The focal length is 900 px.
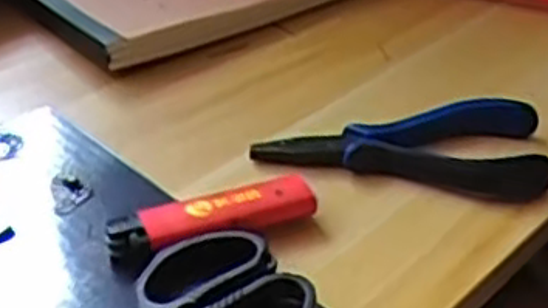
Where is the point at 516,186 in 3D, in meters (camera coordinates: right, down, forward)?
(0.101, 0.014, 0.371)

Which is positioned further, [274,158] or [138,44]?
[138,44]

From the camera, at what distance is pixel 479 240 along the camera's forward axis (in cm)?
34.3

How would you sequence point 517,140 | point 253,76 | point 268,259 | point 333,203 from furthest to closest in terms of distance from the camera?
point 253,76 > point 517,140 > point 333,203 > point 268,259

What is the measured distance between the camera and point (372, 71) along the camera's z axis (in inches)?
17.93

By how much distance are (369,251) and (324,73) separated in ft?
0.468

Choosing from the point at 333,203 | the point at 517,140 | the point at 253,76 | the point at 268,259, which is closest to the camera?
the point at 268,259

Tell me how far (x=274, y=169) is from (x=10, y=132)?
114 mm

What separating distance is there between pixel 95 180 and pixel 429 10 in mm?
241

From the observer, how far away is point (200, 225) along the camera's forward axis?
0.326 metres

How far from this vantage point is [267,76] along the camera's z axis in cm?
45.2

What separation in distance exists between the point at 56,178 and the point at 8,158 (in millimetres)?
26

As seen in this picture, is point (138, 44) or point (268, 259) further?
point (138, 44)

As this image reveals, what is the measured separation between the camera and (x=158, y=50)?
1.418ft

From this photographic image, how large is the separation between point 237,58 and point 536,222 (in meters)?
0.172

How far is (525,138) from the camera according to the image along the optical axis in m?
0.399

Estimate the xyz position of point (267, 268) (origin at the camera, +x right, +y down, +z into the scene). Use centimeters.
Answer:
(-0.2, 3.9, 31.0)

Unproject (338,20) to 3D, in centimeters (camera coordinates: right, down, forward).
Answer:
(3.4, -7.1, 48.0)

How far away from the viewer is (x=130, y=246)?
1.050 feet

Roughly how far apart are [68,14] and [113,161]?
0.359ft

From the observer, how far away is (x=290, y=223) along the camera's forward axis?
0.339 meters

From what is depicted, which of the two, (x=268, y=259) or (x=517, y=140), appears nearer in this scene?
(x=268, y=259)

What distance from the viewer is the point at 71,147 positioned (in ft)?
1.258
